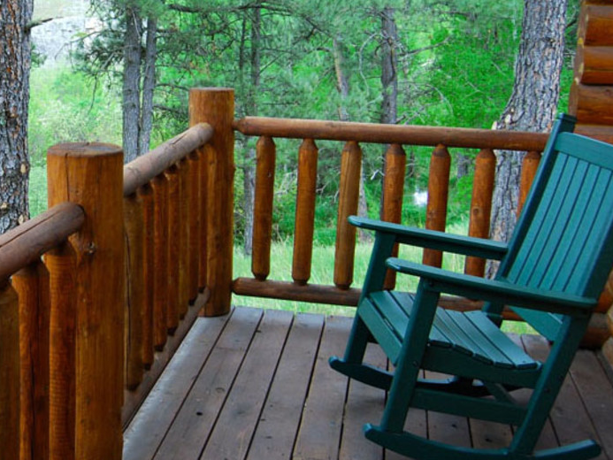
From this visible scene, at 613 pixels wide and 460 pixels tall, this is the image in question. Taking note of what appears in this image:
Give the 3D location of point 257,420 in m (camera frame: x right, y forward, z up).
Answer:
(-0.17, 2.91, -0.65)

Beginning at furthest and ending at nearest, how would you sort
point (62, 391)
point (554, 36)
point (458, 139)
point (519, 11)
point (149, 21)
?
point (519, 11), point (149, 21), point (554, 36), point (458, 139), point (62, 391)

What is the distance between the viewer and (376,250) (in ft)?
9.94

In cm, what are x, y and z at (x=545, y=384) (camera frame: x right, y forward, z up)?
(72, 257, -47)

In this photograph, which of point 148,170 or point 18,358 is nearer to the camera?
point 18,358

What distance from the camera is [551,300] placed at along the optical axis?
248cm

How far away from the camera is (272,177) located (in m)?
3.80

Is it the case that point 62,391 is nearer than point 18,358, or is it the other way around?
point 18,358

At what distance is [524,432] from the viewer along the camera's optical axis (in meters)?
2.61

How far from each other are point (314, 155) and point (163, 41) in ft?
35.8

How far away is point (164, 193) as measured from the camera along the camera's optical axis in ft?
9.45

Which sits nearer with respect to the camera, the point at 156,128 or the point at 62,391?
the point at 62,391

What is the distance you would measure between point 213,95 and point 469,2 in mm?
11512

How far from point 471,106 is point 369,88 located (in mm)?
2228

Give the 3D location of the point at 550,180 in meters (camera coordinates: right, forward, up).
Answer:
(0.88, 3.07, 0.18)

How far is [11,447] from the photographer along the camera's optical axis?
1.70 m

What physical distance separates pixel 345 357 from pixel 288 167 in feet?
57.0

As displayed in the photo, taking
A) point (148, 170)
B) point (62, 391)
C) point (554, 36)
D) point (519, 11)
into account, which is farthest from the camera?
point (519, 11)

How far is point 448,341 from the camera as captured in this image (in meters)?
2.58

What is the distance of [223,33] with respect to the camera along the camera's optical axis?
43.6 feet

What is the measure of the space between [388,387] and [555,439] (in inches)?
23.7

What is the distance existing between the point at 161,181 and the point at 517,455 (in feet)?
4.75

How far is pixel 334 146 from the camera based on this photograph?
1666 cm
